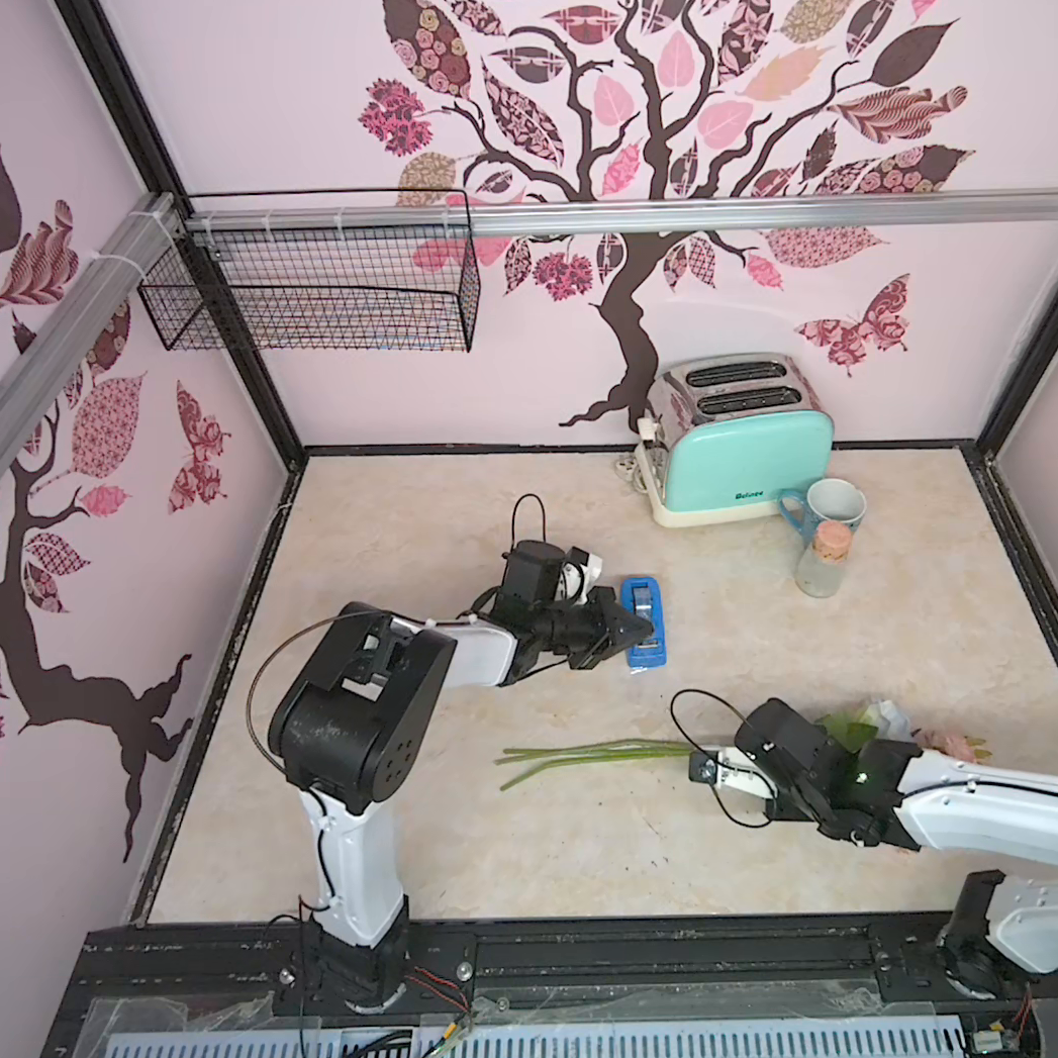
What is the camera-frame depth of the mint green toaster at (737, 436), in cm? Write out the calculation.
Edges: (737, 353), (737, 519)
Actual size ≈ 24.6 cm
Apparent size = 519 − 353 = 166 px
Focal length ≈ 730 px
Depth = focal length × actual size ÷ apparent size = 730 × 24.6 ÷ 166 = 108.2 cm
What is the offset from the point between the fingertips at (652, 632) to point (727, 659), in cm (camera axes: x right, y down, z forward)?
10.3, 4.4, 4.7
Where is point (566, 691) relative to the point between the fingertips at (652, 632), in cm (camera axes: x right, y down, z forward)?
-11.2, 8.1, 1.9
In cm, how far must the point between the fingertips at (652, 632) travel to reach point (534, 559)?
22.5
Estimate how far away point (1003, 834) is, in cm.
53.2
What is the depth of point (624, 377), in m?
1.187
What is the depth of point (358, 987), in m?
0.683
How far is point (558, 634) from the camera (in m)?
0.848
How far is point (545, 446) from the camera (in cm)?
127.2
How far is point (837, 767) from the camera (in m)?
0.668
